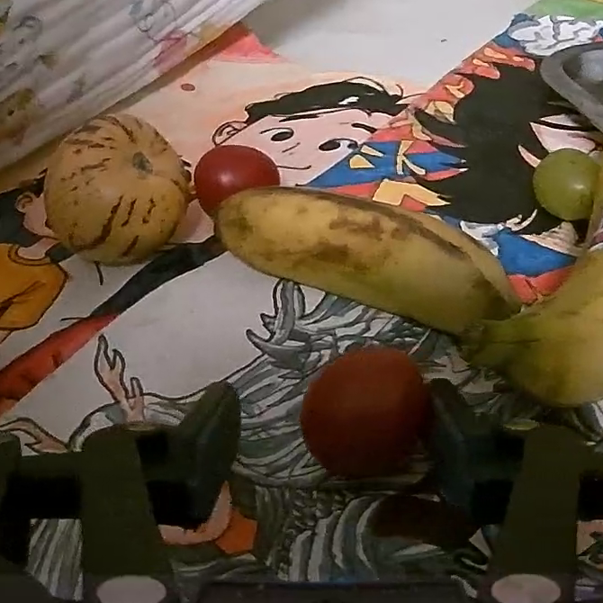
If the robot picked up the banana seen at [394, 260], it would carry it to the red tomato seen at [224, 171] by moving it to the left in the frame.
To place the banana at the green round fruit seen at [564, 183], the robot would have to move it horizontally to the right in the image.
